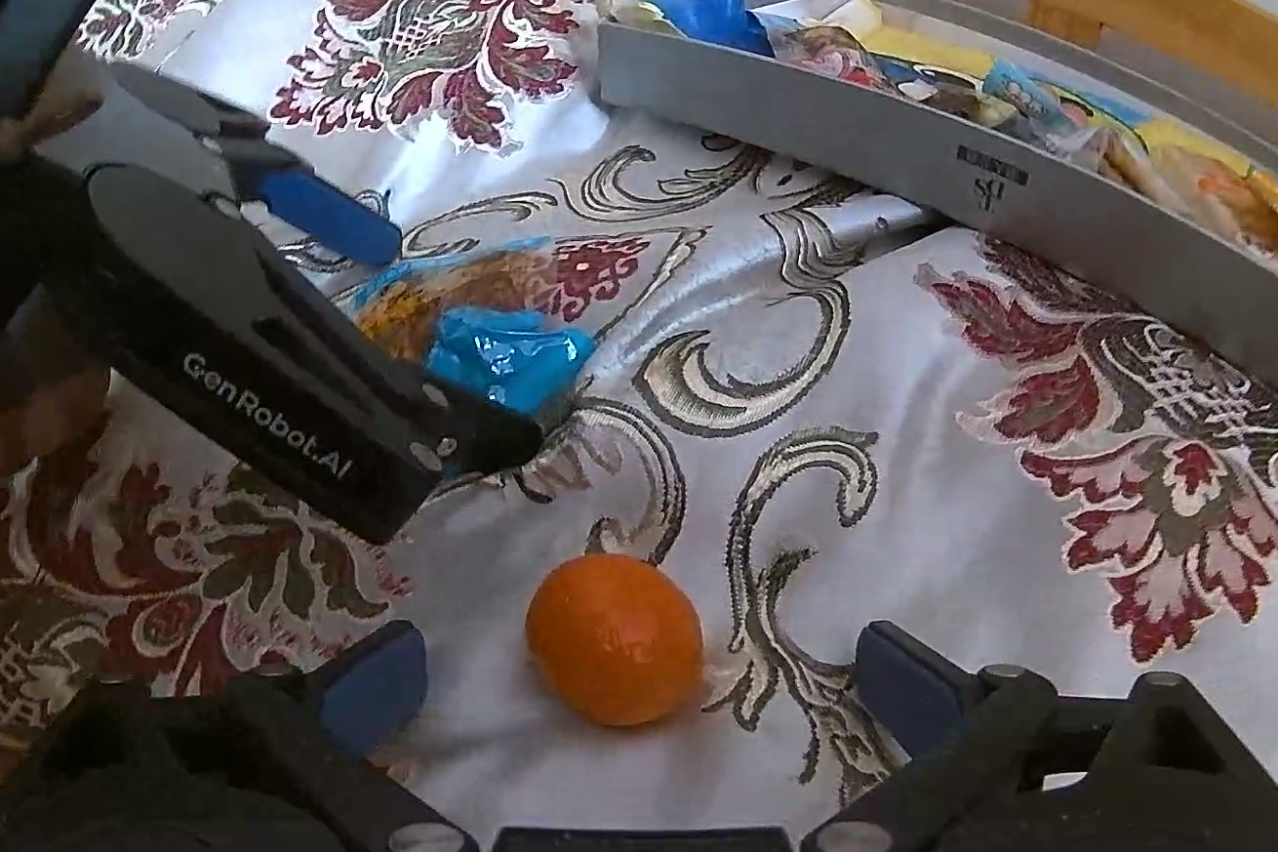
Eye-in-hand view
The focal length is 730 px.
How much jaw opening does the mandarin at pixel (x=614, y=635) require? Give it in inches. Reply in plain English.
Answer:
The width of the mandarin at pixel (x=614, y=635) is 1.3 inches.
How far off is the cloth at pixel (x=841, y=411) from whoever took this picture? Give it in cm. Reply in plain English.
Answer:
Relative to the camera, the cloth at pixel (x=841, y=411) sits at a depth of 17.3 centimeters.
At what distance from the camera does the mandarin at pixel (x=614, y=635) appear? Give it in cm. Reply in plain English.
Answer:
Measured from the camera, the mandarin at pixel (x=614, y=635) is 13.9 centimeters away.
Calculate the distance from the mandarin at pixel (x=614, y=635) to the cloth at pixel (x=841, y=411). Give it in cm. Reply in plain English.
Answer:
The direct distance between the mandarin at pixel (x=614, y=635) and the cloth at pixel (x=841, y=411) works out to 7.8 centimeters.
